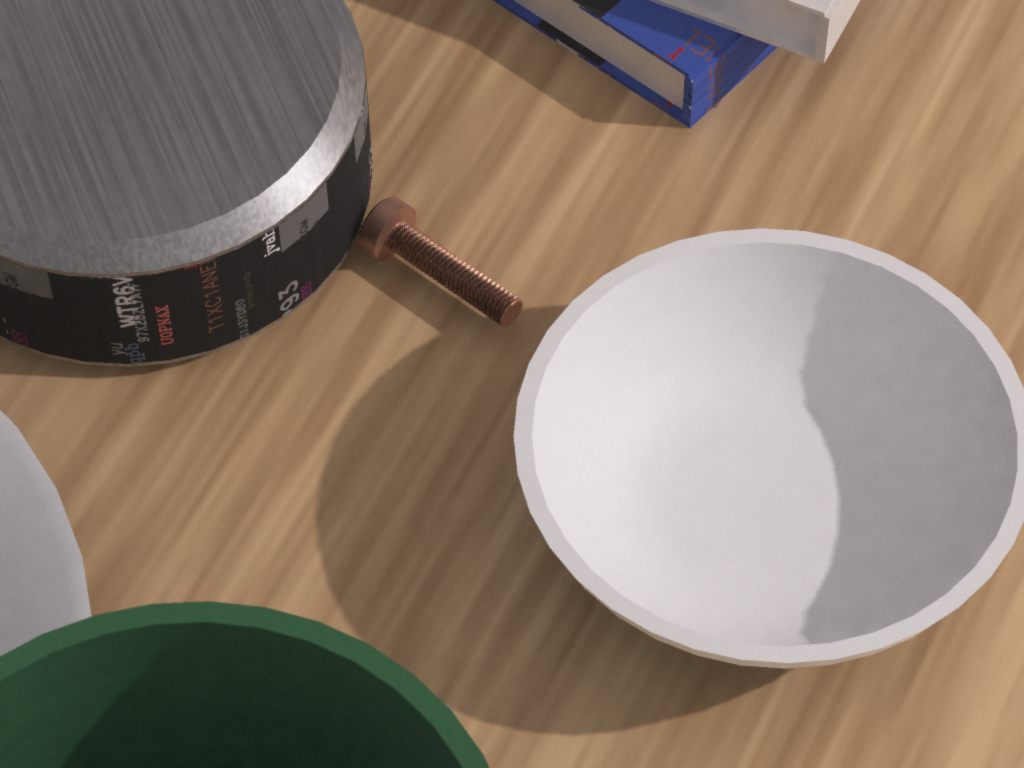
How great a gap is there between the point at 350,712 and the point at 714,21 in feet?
0.705

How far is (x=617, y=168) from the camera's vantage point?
0.559m

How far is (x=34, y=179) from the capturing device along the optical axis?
0.514 metres

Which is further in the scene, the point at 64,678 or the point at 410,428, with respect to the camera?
the point at 410,428

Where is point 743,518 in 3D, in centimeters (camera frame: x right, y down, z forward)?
(3.9, 2.3, 51.1)

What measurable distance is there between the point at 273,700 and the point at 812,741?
13.0 centimetres

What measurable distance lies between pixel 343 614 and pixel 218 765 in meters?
0.101

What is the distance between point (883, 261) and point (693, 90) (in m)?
0.061

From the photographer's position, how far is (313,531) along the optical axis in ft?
1.688

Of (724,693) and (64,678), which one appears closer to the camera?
(64,678)

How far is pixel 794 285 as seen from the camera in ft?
1.710

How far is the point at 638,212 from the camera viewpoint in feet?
1.815

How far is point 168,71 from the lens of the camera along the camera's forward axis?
0.527 meters

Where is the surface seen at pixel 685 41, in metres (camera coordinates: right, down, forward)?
(0.032, -0.063, 0.557)

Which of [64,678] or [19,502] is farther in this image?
[19,502]

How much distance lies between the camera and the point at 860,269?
1.693ft

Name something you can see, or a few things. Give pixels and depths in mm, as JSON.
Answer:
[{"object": "bowl", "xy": [773, 447], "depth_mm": 519}]

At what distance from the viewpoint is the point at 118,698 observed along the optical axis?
0.387m
